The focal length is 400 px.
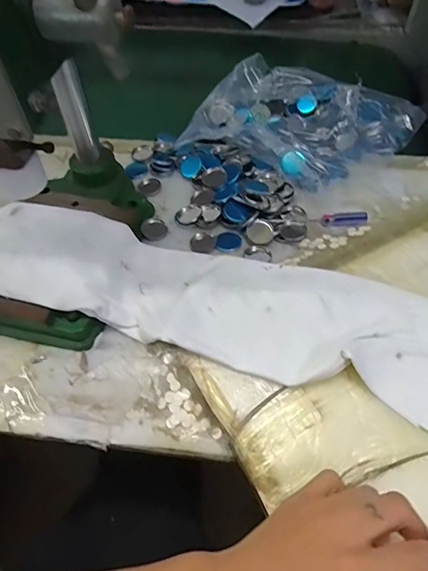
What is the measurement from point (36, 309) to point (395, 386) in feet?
1.100

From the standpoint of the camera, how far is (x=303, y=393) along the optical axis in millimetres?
344

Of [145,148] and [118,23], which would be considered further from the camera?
[145,148]

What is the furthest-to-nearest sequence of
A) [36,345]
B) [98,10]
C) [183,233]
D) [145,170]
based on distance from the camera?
1. [145,170]
2. [183,233]
3. [36,345]
4. [98,10]

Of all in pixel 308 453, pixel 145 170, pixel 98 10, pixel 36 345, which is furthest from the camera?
pixel 145 170

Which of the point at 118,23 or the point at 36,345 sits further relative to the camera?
the point at 36,345

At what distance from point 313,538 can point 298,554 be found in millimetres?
13

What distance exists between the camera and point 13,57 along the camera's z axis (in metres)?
0.253

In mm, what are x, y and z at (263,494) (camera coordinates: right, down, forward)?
(38, 163, 315)

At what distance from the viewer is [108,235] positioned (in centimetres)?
43.9

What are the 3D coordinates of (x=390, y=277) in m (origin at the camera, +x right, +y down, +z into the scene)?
(0.177, -0.008, 0.404)

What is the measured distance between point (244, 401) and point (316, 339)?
0.281 ft

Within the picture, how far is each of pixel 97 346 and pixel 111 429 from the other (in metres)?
0.086

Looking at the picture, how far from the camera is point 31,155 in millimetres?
336

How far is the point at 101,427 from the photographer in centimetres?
35.6

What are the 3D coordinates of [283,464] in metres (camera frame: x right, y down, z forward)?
(0.055, 0.142, 0.319)

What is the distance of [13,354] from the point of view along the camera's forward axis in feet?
1.331

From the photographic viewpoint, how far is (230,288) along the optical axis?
40.9 cm

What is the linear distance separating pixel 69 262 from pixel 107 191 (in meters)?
0.141

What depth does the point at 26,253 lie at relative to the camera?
0.412 meters

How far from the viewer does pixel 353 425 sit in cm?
33.2

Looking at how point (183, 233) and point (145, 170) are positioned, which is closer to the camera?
point (183, 233)

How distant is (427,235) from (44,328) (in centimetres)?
41.2
